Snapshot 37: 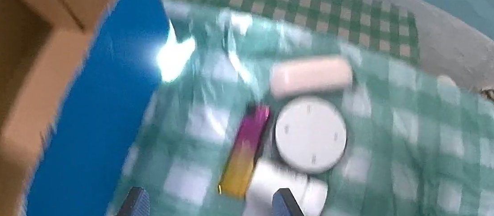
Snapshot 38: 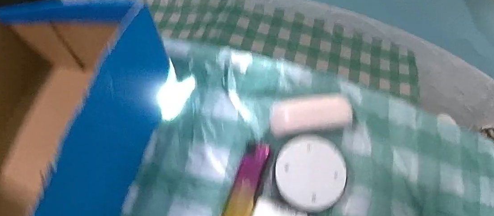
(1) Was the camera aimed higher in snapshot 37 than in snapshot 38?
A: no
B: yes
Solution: A
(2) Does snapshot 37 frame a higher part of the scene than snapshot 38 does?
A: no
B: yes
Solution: A
